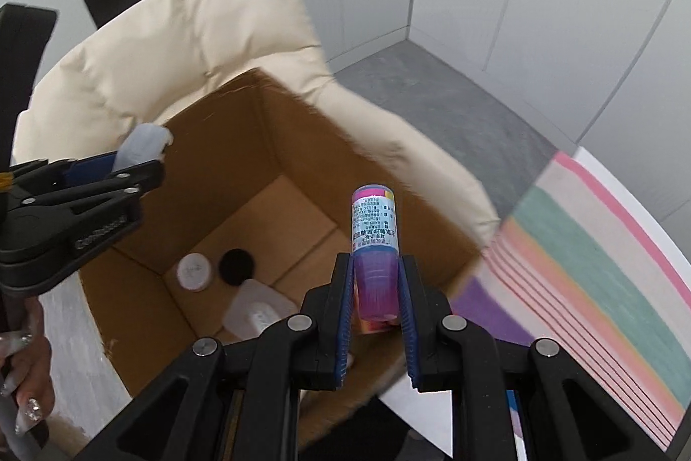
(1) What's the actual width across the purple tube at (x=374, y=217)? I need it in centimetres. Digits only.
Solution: 1.7
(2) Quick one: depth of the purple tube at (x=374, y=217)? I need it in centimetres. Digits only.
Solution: 12.7
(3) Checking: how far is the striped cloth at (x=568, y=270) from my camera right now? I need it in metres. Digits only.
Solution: 0.374
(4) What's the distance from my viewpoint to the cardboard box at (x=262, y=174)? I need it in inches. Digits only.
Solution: 17.6
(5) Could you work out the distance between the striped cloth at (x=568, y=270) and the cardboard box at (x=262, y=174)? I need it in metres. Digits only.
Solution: 0.480
